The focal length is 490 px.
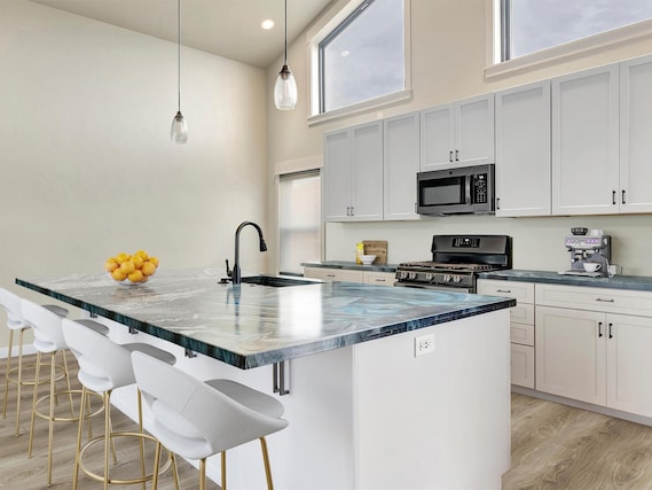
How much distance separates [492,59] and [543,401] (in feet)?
8.94

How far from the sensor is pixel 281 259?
21.4 ft

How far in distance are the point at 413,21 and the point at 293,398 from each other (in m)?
4.13

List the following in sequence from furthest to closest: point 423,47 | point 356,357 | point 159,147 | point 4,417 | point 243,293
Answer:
point 159,147, point 423,47, point 4,417, point 243,293, point 356,357

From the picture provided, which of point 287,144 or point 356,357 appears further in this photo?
point 287,144

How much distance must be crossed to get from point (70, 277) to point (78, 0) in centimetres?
308

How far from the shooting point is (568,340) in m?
3.15

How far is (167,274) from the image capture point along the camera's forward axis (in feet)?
11.6

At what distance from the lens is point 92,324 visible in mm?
2824

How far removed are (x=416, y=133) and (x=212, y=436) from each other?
3619mm

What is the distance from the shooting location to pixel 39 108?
481cm

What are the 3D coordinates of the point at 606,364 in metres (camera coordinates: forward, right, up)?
(3.00, 1.73, -0.73)

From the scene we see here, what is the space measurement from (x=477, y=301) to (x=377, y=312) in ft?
1.69

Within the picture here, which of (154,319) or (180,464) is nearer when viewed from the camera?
(154,319)

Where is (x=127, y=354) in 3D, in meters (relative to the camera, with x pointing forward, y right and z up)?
(1.84, -0.74, -0.41)

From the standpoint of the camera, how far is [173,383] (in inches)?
49.8

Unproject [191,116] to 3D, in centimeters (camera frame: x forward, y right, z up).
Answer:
(586, -159, 153)

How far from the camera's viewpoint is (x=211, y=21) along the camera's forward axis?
17.9ft

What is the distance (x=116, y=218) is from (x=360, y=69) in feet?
10.3

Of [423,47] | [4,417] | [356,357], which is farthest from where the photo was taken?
[423,47]

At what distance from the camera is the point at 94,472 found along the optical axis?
2459mm

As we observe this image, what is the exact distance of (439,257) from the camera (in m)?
4.53
